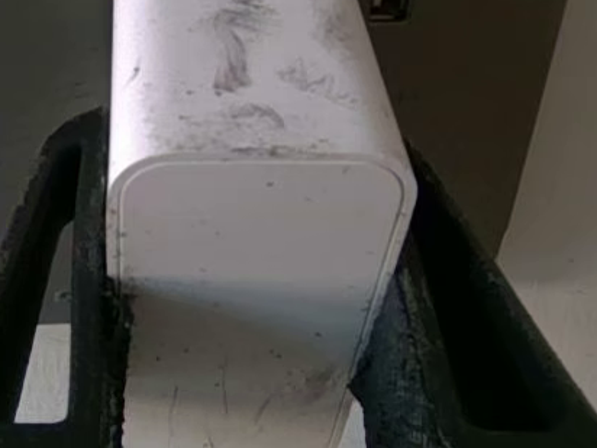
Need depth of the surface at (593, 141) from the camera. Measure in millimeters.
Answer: Approximately 168 millimeters.
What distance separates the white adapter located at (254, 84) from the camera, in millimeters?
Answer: About 99 millimeters.
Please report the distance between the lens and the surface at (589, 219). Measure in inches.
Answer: About 7.0 inches.
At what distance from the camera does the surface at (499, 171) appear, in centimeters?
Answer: The surface at (499, 171) sits about 16.3 centimeters away.
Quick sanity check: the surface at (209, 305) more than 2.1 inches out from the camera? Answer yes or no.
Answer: Yes
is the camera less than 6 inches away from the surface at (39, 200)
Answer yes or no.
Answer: Yes
